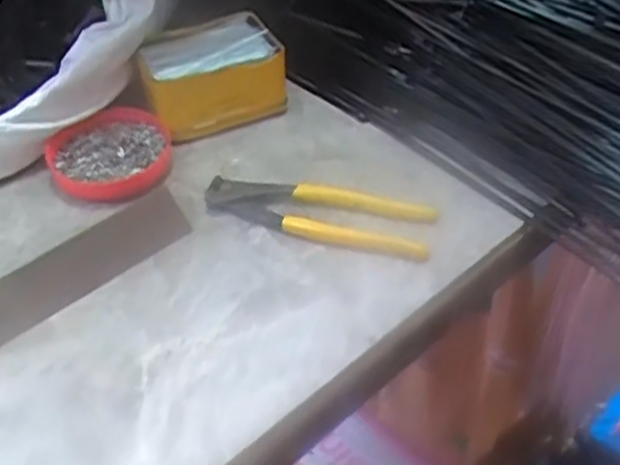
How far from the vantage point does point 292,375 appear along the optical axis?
0.432m

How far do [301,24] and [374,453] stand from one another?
85.3cm

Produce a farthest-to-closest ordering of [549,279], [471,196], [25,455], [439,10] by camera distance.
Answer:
[549,279] > [439,10] > [471,196] > [25,455]

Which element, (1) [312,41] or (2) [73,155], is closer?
(2) [73,155]

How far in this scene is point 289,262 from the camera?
48.8cm

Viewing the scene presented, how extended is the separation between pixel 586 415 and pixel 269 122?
865mm

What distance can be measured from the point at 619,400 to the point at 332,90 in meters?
0.871

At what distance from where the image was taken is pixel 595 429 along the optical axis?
1.194 m

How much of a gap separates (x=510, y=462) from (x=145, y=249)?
3.073 ft

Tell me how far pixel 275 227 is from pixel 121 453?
0.188m

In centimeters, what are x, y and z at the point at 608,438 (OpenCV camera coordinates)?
(51.4, 35.4, 119.8)

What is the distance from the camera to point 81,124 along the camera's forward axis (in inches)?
23.07

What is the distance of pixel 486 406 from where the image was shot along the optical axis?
1135mm

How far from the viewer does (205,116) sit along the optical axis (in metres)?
0.577

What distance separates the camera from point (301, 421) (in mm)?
409

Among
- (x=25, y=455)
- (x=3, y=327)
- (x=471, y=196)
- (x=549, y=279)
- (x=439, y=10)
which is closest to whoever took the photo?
(x=25, y=455)

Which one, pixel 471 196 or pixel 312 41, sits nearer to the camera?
pixel 471 196

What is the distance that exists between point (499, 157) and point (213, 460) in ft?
1.024

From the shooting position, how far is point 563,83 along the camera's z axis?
53.9 cm

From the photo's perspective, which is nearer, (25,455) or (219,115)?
(25,455)

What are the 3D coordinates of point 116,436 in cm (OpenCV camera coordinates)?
(-11.0, 11.6, 40.2)

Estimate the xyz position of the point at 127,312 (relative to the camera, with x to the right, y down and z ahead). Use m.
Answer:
(-0.120, 0.053, 0.466)

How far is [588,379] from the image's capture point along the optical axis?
3.568ft
